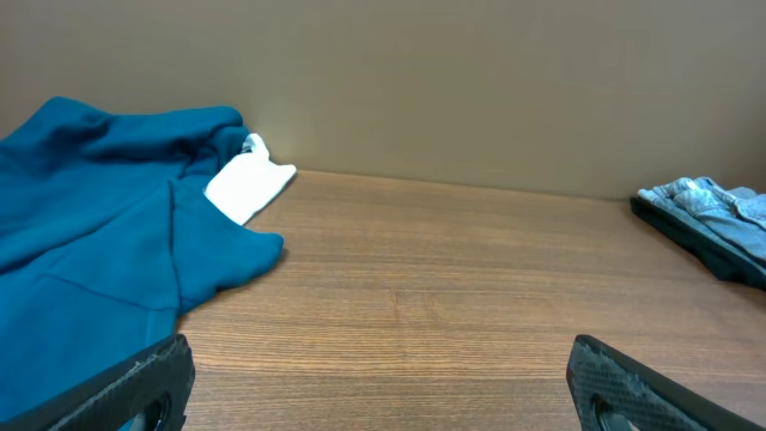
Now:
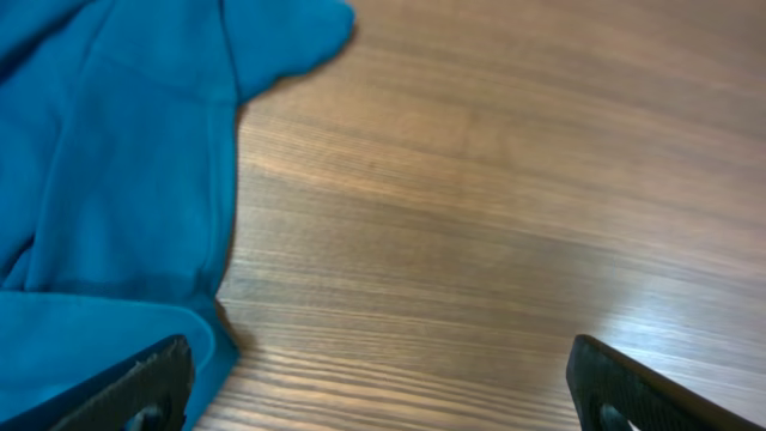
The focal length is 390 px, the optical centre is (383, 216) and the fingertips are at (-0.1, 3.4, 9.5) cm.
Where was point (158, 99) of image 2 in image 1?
[100, 309]
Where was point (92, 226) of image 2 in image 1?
out of view
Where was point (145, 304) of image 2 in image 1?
out of view
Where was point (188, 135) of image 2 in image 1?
[124, 338]
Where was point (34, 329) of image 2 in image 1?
out of view
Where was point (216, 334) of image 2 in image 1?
out of view
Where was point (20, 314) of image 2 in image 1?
out of view
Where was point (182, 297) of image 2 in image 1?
out of view
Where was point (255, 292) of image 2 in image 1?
out of view
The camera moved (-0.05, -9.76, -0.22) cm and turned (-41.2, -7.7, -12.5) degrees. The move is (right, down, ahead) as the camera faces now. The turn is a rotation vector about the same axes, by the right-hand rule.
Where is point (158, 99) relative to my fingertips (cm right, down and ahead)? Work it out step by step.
In image 1: (100, 309)
Lens distortion: small
Without the rotation = (100, 309) rotated by (41.2, 7.7, 12.5) degrees = (157, -50)
Shift in y = -50 - 99 = -149 px
Pixels from centre = -50 - 216 = -266 px
Depth = (focal length × move down - pixels from centre × move ahead) / shift = (390 × (-9.76) - (-266) × (-0.22)) / (-149) = (-3806.4 - 58.52) / (-149) = -3864.92 / (-149) = 25.9 cm
Right of the camera ≈ -15.1 cm
Down from the camera ≈ -7.9 cm
Offset = (right, down, depth) - fingertips = (-15.1, -7.9, 25.9) - (-0.1, 3.4, 9.5) = (-15.0, -11.3, 16.4) cm
Between the fingers? no
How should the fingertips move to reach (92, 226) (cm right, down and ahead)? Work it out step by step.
In image 1: out of view, so can't triangulate
Estimated depth ≈ 23.6 cm
Right of the camera ≈ -17.8 cm
Down from the camera ≈ 0.6 cm
Offset = (right, down, depth) - fingertips = (-17.8, 0.6, 23.6) - (-0.1, 3.4, 9.5) = (-17.7, -2.8, 14.1) cm
Between the fingers? no
